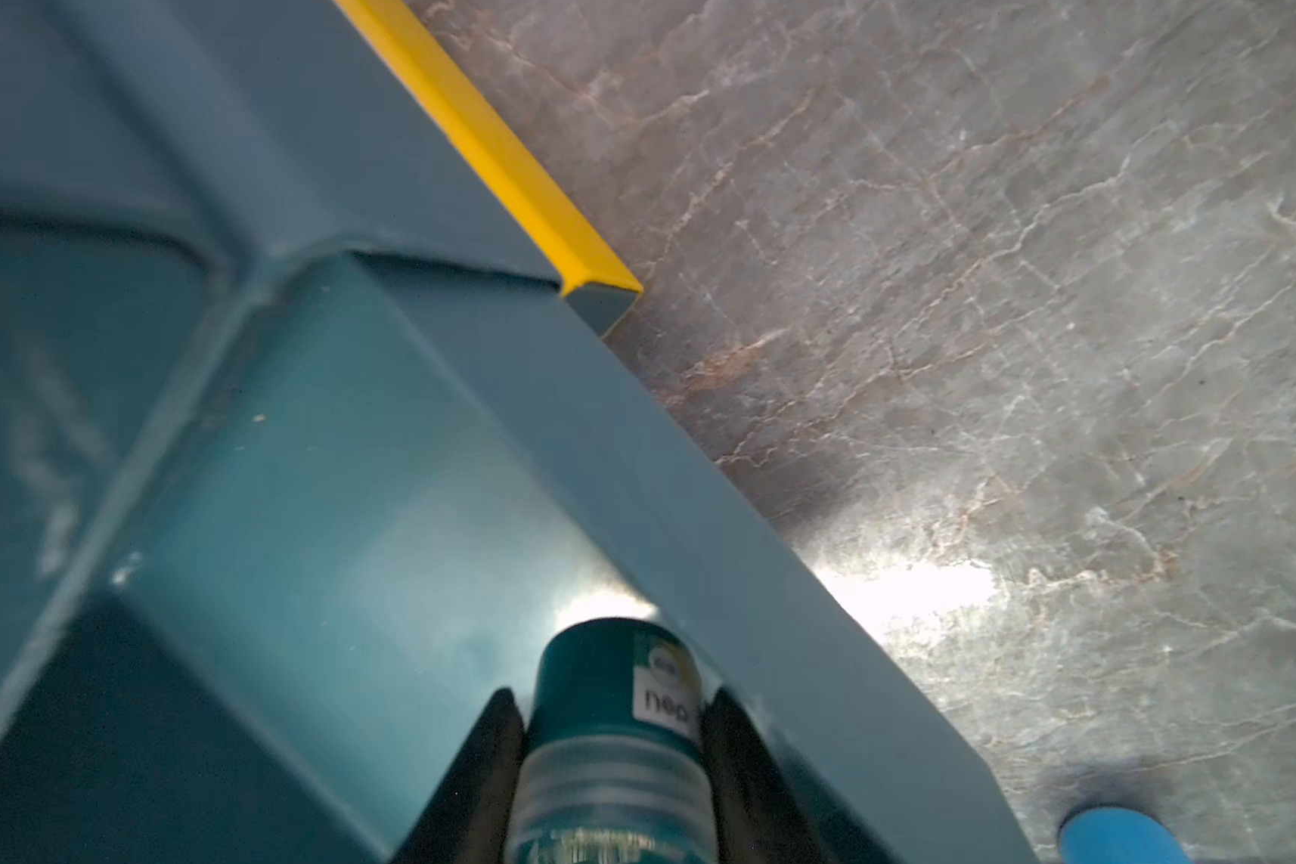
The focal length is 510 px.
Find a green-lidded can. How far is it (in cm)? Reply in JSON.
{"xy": [609, 833], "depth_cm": 5.9}
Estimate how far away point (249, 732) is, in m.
0.169
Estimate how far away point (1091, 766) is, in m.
0.174
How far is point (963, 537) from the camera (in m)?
0.172
